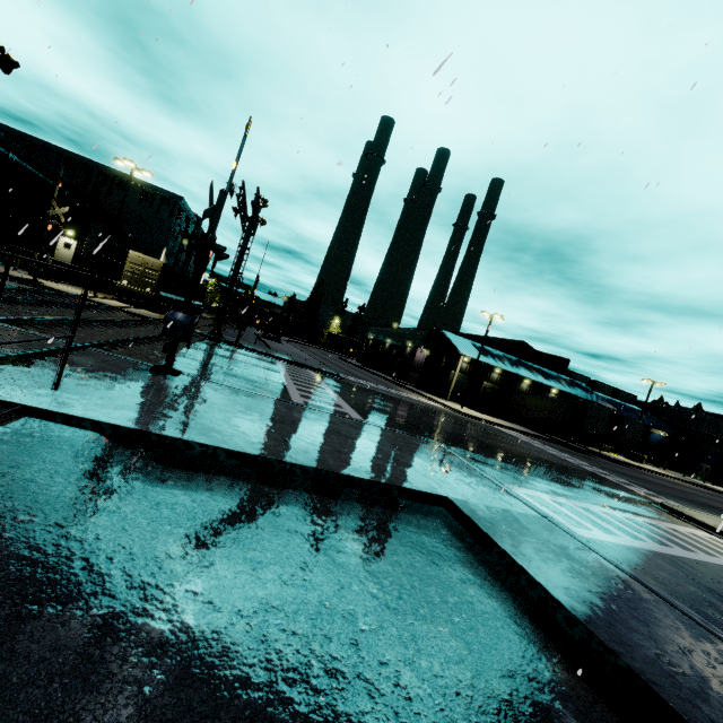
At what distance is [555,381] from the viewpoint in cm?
4591

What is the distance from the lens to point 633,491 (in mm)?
18641

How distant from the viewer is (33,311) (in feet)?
44.2

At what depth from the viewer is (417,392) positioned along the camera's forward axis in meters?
40.0

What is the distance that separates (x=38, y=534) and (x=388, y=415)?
1472 cm

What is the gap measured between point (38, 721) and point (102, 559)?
49.1 inches

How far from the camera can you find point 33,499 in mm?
3508

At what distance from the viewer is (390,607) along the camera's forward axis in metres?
4.09

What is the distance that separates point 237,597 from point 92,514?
1.71m

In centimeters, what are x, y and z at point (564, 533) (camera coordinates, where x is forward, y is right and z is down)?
(723, 405, 344)

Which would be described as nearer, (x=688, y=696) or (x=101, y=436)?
(x=688, y=696)

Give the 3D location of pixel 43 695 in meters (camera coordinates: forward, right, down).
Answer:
(2.14, -1.88, 1.98)

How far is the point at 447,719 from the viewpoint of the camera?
2.97 metres

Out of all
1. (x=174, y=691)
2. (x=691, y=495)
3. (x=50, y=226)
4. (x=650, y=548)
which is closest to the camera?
(x=174, y=691)

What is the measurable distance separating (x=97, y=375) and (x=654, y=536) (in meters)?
15.3

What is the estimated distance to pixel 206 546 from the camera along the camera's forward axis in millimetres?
4066

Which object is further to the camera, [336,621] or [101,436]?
[101,436]

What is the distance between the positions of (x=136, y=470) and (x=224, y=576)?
2321 millimetres

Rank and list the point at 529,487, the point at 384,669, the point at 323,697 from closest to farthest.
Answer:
the point at 323,697 → the point at 384,669 → the point at 529,487

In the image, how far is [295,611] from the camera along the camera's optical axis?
3.57 metres

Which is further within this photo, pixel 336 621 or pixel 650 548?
pixel 650 548

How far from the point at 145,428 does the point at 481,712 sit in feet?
17.8

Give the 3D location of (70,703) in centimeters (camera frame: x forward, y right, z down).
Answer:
(217, -175, 205)
